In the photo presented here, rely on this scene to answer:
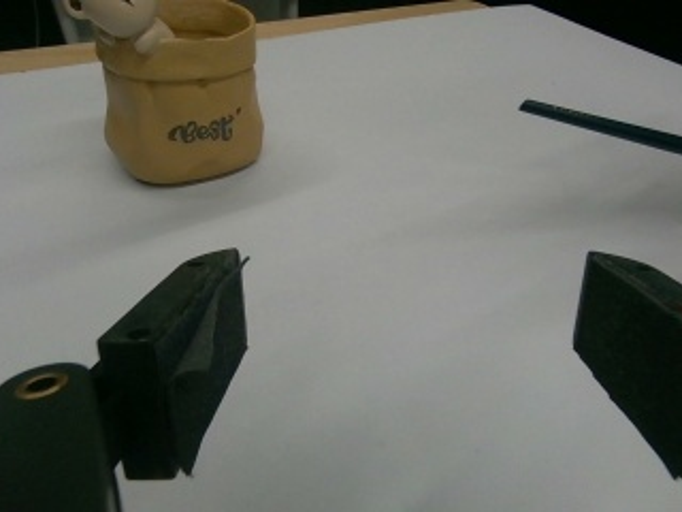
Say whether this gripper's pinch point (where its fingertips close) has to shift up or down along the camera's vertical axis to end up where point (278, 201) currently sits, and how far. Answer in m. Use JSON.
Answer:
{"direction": "up", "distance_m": 0.037}

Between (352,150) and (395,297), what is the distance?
0.424 ft

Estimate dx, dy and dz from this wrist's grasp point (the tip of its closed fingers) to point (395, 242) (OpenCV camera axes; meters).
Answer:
(0.012, -0.014, 0.128)

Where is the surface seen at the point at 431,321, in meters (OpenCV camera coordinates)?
(0.040, 0.029, 0.202)

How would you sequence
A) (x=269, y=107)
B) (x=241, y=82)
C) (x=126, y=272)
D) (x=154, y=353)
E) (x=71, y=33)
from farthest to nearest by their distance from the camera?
(x=71, y=33), (x=269, y=107), (x=241, y=82), (x=126, y=272), (x=154, y=353)

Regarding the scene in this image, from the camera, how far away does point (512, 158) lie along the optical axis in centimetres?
31.3

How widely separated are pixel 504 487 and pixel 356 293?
9.7cm

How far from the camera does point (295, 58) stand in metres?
0.41

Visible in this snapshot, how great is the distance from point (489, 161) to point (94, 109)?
0.27 m

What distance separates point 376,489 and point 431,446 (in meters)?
0.03

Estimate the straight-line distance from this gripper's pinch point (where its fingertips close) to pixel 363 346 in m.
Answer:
0.08

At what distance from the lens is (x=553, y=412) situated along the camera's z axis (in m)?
0.17

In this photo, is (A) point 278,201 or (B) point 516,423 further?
(A) point 278,201

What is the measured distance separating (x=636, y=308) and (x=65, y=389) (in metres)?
0.09

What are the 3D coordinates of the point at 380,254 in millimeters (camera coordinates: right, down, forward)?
(20, -1, 231)

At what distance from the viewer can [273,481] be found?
0.15 metres

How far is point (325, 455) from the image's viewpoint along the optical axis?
0.15 meters

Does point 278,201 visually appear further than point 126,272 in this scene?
Yes

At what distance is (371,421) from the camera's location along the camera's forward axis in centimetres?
16.6

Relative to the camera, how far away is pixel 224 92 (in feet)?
0.77

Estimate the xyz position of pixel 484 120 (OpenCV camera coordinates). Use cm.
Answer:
(11.2, -10.5, 35.3)

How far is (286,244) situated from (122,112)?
10.5 cm

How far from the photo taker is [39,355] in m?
0.18

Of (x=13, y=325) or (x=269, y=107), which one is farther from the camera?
(x=269, y=107)

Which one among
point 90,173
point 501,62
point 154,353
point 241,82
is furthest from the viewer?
point 501,62

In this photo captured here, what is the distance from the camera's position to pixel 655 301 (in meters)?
0.07

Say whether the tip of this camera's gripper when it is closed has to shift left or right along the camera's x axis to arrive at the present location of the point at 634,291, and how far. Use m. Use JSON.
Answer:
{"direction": "right", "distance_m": 0.035}
